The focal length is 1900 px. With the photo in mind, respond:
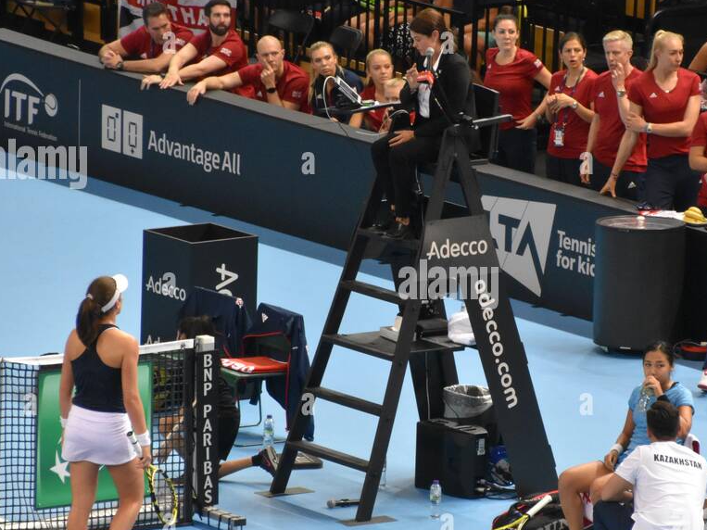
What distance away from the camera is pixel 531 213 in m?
15.6

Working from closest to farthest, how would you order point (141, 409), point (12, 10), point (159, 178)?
point (141, 409) < point (159, 178) < point (12, 10)

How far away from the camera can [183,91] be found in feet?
61.1

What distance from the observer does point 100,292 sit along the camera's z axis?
9.58m

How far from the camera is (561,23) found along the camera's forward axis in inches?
759

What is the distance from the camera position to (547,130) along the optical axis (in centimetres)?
1839

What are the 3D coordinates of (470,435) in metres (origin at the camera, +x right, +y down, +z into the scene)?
(0.71, 1.04, 11.49)

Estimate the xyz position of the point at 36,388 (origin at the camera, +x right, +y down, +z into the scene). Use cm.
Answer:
(-175, 68, 1059)

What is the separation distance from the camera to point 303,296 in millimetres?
15790

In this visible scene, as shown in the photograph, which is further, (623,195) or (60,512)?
(623,195)

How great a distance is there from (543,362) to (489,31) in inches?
199

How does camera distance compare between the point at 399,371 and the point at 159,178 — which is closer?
the point at 399,371

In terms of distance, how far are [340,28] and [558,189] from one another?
312 centimetres

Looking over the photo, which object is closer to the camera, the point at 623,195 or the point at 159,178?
the point at 623,195

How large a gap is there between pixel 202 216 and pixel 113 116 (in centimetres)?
169

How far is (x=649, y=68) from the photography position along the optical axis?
15048 mm

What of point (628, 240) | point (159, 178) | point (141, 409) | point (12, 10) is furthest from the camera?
point (12, 10)

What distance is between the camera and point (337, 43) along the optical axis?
59.2ft

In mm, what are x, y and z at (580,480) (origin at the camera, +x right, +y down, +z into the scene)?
(1228, 1166, 10239)

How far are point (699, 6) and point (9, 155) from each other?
292 inches

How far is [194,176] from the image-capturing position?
18749 mm

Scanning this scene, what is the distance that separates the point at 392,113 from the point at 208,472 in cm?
240

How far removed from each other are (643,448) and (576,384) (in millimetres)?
3959
